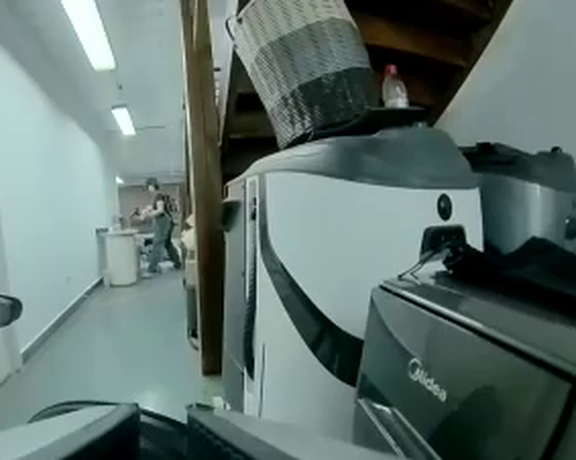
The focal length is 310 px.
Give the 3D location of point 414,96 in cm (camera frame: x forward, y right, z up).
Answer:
(170.6, 71.6, 71.0)

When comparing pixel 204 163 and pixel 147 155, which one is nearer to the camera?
pixel 204 163

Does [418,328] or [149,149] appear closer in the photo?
[418,328]

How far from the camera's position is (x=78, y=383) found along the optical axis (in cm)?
128.1

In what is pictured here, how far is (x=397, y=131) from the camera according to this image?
0.665 m

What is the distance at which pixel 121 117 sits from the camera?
10.397 ft

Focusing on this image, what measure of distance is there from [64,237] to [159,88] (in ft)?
7.042

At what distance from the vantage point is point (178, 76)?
10.233 ft

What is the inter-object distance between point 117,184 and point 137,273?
4.165 feet

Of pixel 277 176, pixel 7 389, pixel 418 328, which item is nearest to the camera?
pixel 418 328

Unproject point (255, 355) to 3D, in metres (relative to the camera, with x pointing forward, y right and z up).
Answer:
(0.782, -0.071, -0.328)

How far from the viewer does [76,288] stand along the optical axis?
2500 millimetres

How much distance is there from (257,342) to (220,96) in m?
1.196

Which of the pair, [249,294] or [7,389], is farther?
[7,389]

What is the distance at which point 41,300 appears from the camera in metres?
1.694

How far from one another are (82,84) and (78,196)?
1.294m

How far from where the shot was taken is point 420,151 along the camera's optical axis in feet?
2.132

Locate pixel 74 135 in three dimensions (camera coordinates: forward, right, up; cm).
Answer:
(274.8, -224.7, 111.9)

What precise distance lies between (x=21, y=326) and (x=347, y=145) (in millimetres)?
2025

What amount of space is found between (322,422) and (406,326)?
47.0 centimetres

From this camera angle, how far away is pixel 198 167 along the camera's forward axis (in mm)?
1523

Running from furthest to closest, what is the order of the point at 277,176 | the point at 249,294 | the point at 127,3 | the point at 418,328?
the point at 127,3
the point at 249,294
the point at 277,176
the point at 418,328

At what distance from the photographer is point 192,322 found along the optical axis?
196.1 cm
